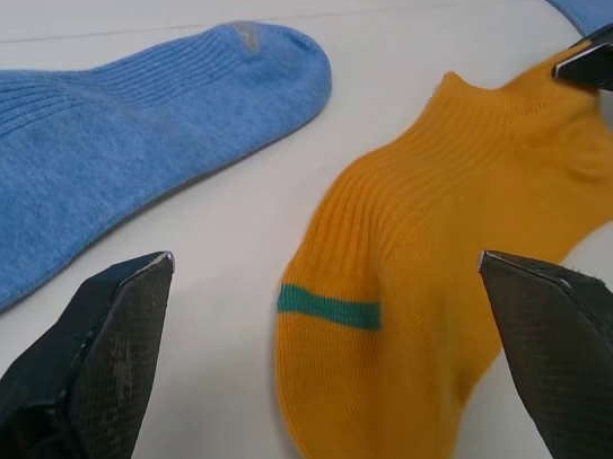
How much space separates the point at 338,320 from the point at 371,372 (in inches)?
0.69

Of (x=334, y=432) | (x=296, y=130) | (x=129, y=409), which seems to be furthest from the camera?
(x=296, y=130)

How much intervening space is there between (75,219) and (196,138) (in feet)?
0.182

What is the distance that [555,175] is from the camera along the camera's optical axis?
0.606 feet

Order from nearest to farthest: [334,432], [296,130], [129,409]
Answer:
[129,409] < [334,432] < [296,130]

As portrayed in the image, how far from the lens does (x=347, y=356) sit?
0.401 feet

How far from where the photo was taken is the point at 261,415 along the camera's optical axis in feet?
0.369

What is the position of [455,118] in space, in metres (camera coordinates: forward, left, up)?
(0.197, -0.065, 0.049)

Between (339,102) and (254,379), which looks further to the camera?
(339,102)

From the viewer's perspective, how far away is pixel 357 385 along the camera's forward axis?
4.65 inches

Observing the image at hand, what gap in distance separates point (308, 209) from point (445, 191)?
0.049 m

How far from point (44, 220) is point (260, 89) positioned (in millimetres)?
106

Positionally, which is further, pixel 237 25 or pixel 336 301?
pixel 237 25

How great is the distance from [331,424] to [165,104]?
13.8 cm

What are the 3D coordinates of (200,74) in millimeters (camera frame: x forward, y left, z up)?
(197, 48, 70)

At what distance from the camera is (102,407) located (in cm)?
6.3

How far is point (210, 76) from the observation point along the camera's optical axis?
19.7cm

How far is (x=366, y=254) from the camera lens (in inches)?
5.39

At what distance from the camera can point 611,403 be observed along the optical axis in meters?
0.063

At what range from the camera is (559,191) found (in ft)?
0.593

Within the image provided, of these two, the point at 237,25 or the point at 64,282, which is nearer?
the point at 64,282

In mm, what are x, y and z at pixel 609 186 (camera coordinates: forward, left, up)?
(188, -126, 18)
